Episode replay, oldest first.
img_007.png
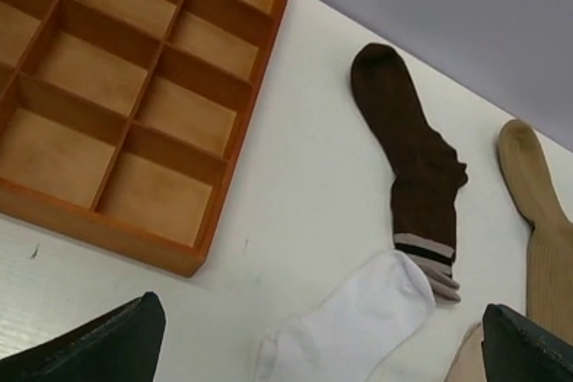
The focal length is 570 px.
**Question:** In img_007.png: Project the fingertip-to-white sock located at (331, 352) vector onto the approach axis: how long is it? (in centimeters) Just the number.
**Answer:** 16.8

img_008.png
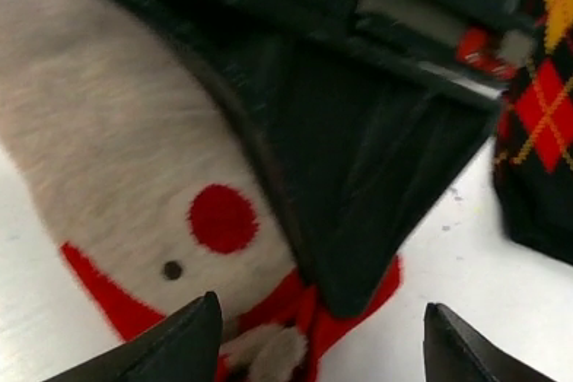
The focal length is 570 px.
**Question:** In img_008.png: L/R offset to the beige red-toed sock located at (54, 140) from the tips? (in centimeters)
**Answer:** left: 8.1

